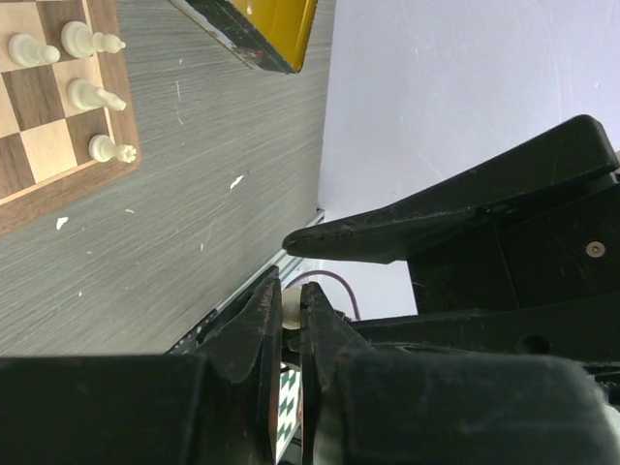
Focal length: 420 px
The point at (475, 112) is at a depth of 64.7 centimetres.
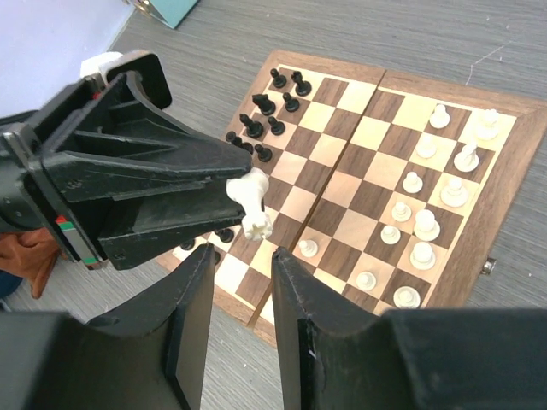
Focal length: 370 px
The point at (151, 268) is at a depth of 44.2 centimetres.
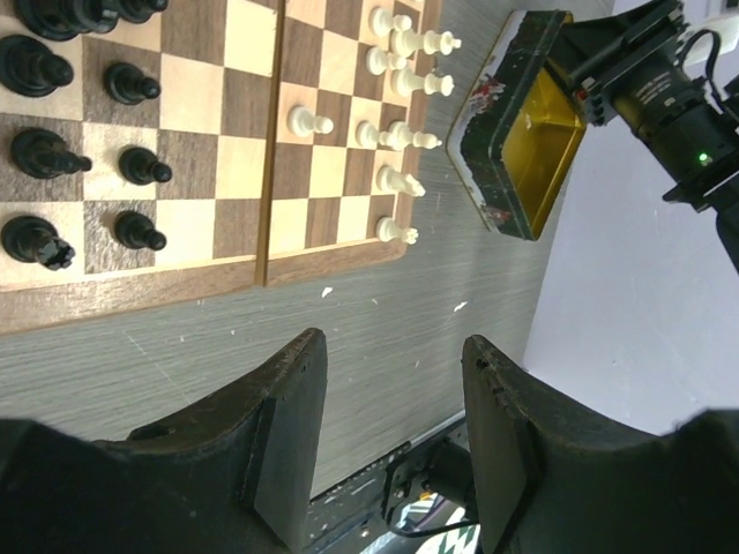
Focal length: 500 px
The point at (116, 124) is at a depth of 20.4 centimetres.
